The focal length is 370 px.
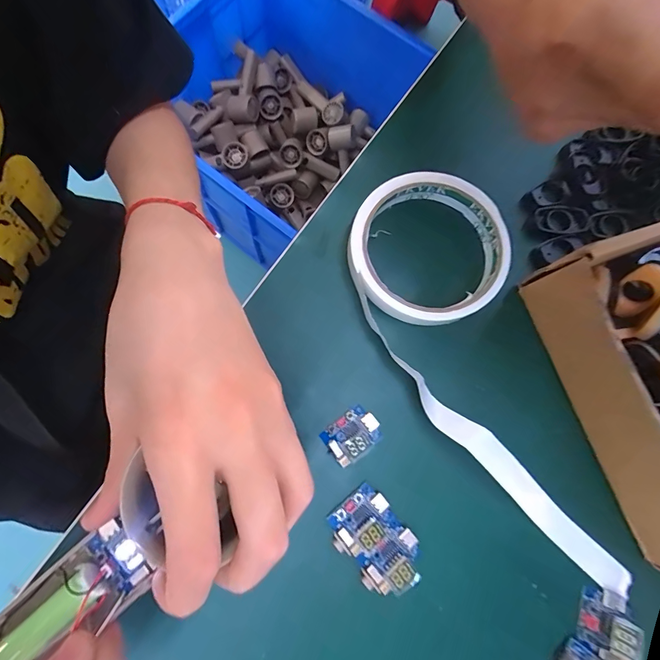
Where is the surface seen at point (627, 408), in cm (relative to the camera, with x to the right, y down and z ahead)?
(13.6, 3.6, 18.4)

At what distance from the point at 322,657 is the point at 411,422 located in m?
0.122

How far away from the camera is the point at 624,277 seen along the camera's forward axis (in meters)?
0.220

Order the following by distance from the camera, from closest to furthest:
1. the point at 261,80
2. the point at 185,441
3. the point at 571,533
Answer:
the point at 185,441, the point at 571,533, the point at 261,80

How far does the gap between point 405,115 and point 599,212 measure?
14.0 centimetres

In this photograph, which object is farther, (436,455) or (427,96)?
(427,96)

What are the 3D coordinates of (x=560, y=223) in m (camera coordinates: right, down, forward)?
(0.144, -0.068, 0.243)

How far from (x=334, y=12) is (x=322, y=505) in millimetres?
925

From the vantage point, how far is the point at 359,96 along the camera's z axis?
33.79 inches

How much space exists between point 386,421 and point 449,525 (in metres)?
0.061

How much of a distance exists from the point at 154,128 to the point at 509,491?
31.7 centimetres

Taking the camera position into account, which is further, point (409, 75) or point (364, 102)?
point (364, 102)

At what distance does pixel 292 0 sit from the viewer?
2.508 ft

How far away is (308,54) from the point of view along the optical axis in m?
0.844

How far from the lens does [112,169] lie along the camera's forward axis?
257mm

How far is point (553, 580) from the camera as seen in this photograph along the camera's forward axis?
20.6 cm

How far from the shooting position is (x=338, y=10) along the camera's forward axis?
732 millimetres

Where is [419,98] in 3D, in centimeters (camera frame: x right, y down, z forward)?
(5.8, -15.4, 24.4)

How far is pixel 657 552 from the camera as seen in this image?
0.206m

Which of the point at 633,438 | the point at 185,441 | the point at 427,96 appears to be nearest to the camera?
the point at 185,441

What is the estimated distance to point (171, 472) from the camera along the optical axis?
0.409 feet

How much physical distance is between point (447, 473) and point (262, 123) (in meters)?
0.885
